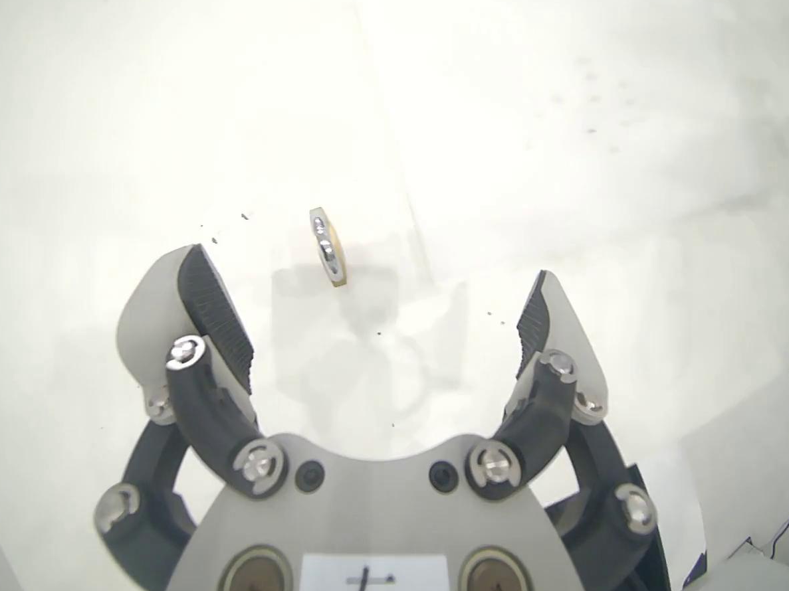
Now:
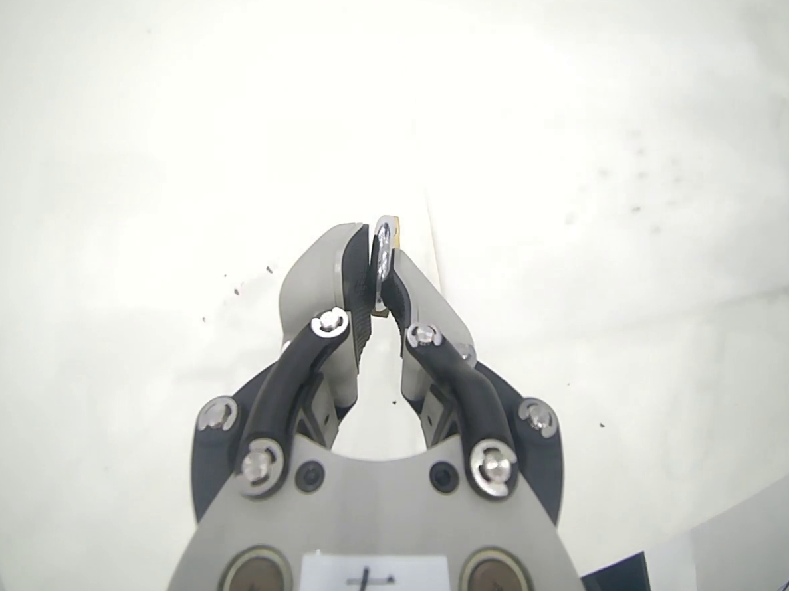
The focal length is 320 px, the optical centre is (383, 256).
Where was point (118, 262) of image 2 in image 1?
[98, 221]
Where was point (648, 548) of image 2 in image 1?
[641, 459]
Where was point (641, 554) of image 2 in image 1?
[634, 467]
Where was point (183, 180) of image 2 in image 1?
[154, 136]
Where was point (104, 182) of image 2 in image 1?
[77, 146]
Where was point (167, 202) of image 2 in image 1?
[140, 159]
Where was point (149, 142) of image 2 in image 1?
[118, 102]
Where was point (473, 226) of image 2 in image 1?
[438, 158]
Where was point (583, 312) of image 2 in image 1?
[550, 232]
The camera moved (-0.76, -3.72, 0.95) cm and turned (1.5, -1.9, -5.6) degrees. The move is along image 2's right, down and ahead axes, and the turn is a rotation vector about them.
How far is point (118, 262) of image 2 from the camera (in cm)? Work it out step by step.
Same point in image 1: (98, 221)
Lens distortion: too large to triangulate
Estimated depth: about 18.6 cm
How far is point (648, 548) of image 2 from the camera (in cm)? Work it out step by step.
Same point in image 1: (641, 459)
Lens distortion: too large to triangulate
Estimated depth: about 21.7 cm
